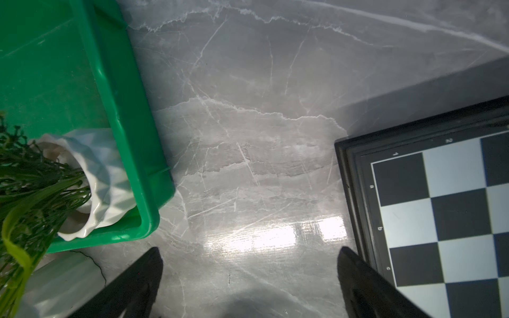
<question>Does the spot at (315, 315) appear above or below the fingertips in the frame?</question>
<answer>In the frame, the spot at (315, 315) is below the fingertips.</answer>
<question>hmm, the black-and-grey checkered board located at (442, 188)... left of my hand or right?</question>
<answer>Easy: right.</answer>
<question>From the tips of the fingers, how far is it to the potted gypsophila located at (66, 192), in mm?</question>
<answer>About 165mm.</answer>
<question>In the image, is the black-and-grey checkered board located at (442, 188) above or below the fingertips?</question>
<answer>In the image, the black-and-grey checkered board located at (442, 188) is above the fingertips.</answer>
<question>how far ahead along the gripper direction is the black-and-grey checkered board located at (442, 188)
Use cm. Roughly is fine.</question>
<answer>It's 5cm.</answer>
